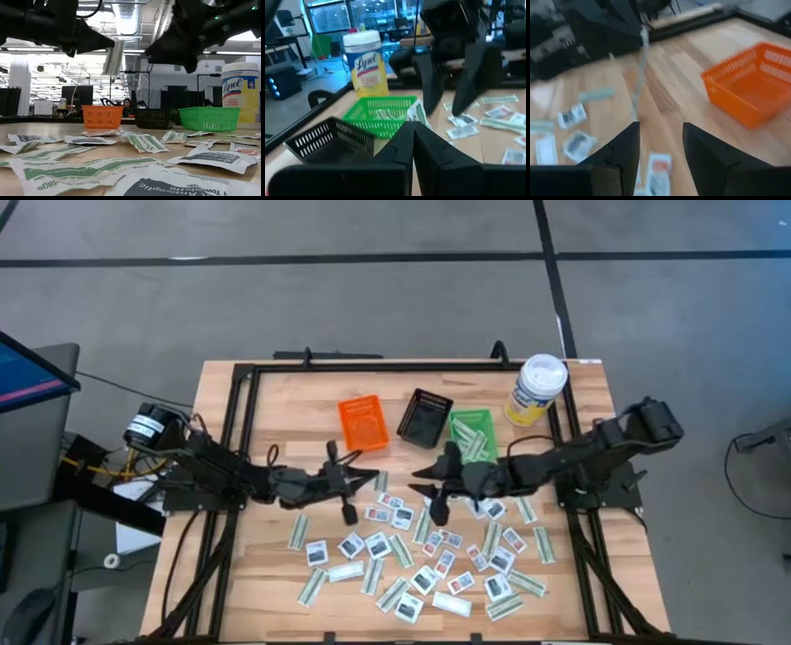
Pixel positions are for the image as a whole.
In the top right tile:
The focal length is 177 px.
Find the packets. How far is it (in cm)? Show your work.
Location: (572, 116)
Edges: (558, 122), (584, 110)
Size in pixels = √((584 − 558)² + (122 − 110)²) = 29 px
True size ≈ 5.8 cm
Depth = focal length × true size / size in pixels = 177 × 5.8 / 29 = 35.4 cm
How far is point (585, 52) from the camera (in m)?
0.184
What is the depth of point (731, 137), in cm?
25.7
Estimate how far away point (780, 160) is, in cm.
22.0
